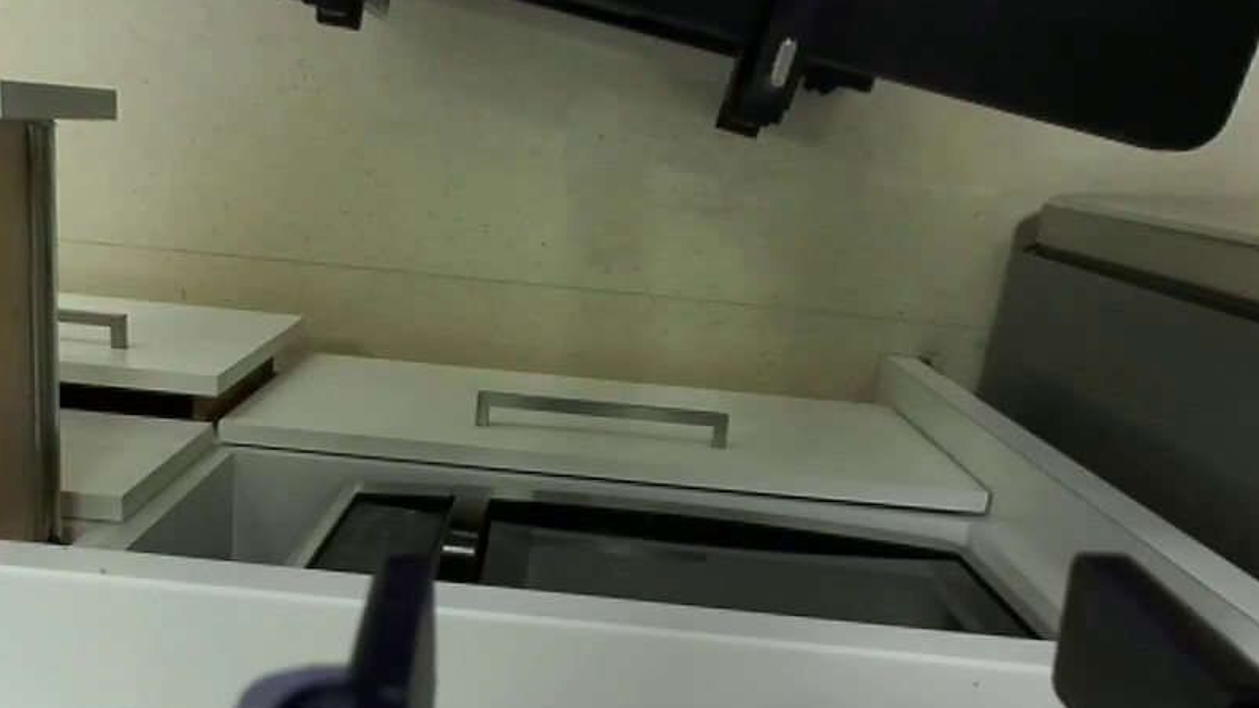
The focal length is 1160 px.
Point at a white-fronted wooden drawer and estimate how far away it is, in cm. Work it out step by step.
Pixel: (358, 406)
Edge pixels: (252, 398), (952, 461)
Span in the image = √((952 − 252)² + (461 − 398)²) = 703 px
Actual span ≈ 70.6 cm
Depth = focal length × actual span ÷ span in the image = 1160 × 70.6 ÷ 703 = 116.5 cm
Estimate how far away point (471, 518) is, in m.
0.997
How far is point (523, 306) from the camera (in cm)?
149.4
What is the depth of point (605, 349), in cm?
150.4
